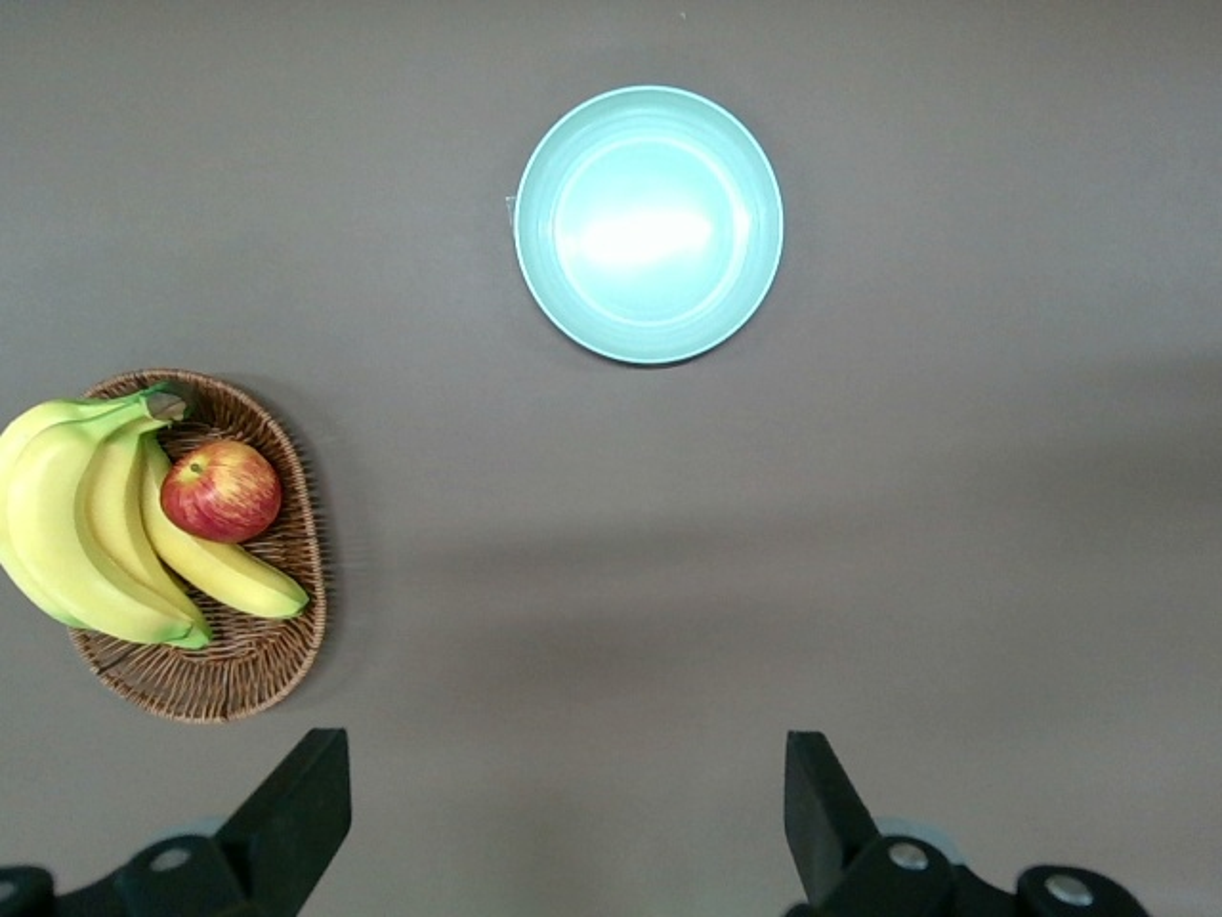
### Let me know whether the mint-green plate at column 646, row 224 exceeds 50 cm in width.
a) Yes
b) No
b

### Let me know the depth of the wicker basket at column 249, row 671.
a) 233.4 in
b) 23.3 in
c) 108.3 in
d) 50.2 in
b

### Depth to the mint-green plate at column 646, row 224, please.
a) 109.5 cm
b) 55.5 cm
b

